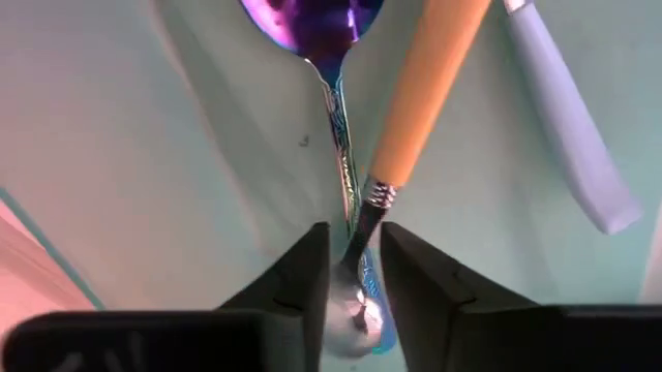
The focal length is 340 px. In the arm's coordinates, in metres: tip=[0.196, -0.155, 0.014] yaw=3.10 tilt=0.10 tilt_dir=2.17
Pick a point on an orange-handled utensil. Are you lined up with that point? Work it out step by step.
Orange-handled utensil: pixel (364, 222)
Where the gripper would land: (355, 218)
Error right in the picture ≈ 0.003 m
Error up in the picture ≈ 0.000 m
Picture right, in the arm's axes = (cos(yaw), sin(yaw)) = (cos(3.10), sin(3.10)) = (-0.999, 0.042)
Picture up, in the arm's axes = (-sin(yaw), cos(yaw)) = (-0.042, -0.999)
Move = error right × picture right + error up × picture up = 0.003 × (-0.999, 0.042) + 0.000 × (-0.042, -0.999) = (-0.003, 0.000) m
Target = tip + move = (0.196, -0.155) + (-0.003, 0.000) = (0.193, -0.155) m
Distance to move = √((-0.003)² + 0.000²) = 0.003 m
Lined up (within 0.02 m)? 0.003 < 0.02, so yes
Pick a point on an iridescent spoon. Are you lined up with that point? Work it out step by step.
Iridescent spoon: pixel (336, 124)
Where the gripper would land: (355, 218)
Error right in the picture ≈ -0.006 m
Error up in the picture ≈ 0.033 m
Picture right, in the arm's axes = (cos(yaw), sin(yaw)) = (cos(3.10), sin(3.10)) = (-0.999, 0.042)
Picture up, in the arm's axes = (-sin(yaw), cos(yaw)) = (-0.042, -0.999)
Move = error right × picture right + error up × picture up = -0.006 × (-0.999, 0.042) + 0.033 × (-0.042, -0.999) = (0.005, -0.033) m
Target = tip + move = (0.196, -0.155) + (0.005, -0.033) = (0.201, -0.188) m
Distance to move = √(0.005² + (-0.033)²) = 0.033 m
Lined up (within 0.02 m)? 0.033 ≥ 0.02, so no
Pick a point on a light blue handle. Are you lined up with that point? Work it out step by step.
Light blue handle: pixel (565, 114)
Where the gripper would land: (355, 218)
Error right in the picture ≈ 0.070 m
Error up in the picture ≈ 0.038 m
Picture right, in the arm's axes = (cos(yaw), sin(yaw)) = (cos(3.10), sin(3.10)) = (-0.999, 0.042)
Picture up, in the arm's axes = (-sin(yaw), cos(yaw)) = (-0.042, -0.999)
Move = error right × picture right + error up × picture up = 0.070 × (-0.999, 0.042) + 0.038 × (-0.042, -0.999) = (-0.072, -0.035) m
Target = tip + move = (0.196, -0.155) + (-0.072, -0.035) = (0.124, -0.190) m
Distance to move = √((-0.072)² + (-0.035)²) = 0.080 m
Lined up (within 0.02 m)? 0.080 ≥ 0.02, so no
